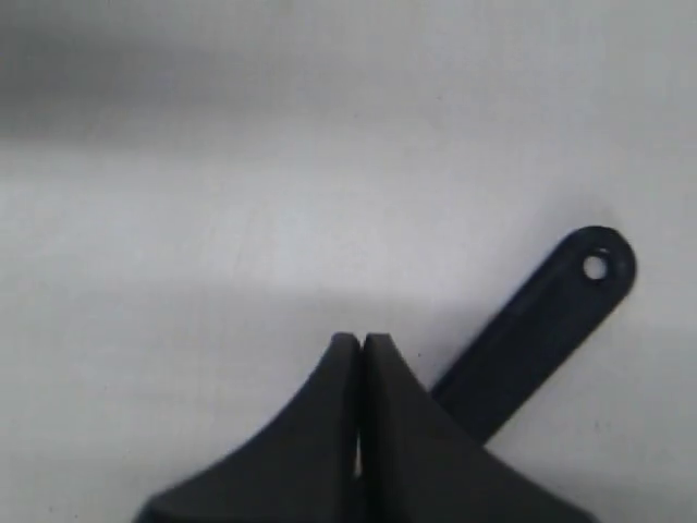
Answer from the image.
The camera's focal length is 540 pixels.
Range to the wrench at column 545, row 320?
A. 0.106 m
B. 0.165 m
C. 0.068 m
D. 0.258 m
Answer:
B
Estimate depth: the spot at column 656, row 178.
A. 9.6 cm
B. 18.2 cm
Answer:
B
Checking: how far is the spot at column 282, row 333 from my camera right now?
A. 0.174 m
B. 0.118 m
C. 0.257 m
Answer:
A
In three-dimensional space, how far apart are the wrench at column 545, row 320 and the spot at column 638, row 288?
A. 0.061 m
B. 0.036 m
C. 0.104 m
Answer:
B
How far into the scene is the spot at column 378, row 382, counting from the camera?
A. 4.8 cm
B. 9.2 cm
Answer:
B
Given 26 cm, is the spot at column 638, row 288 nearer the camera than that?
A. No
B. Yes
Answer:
B
